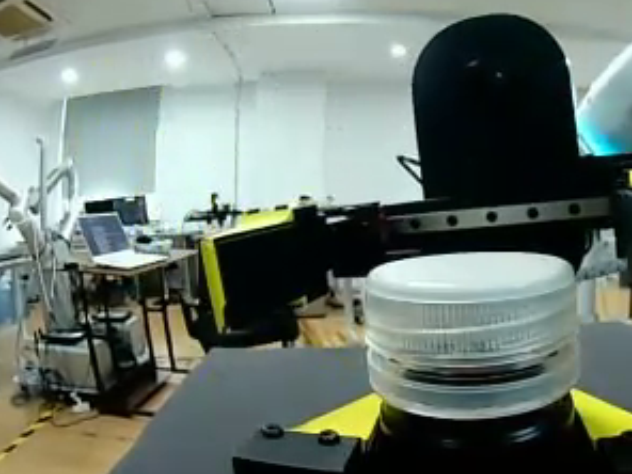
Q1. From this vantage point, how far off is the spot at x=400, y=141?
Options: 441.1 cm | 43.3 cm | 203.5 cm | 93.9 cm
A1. 441.1 cm

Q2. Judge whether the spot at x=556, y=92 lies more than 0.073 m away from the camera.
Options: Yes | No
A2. Yes

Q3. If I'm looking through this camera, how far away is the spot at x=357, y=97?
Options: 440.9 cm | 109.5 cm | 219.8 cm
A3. 440.9 cm

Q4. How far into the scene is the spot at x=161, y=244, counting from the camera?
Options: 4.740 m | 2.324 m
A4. 2.324 m

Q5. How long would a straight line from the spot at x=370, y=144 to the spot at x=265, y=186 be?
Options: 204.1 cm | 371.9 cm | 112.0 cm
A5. 112.0 cm

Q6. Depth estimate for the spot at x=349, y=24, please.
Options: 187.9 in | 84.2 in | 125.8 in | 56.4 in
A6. 125.8 in

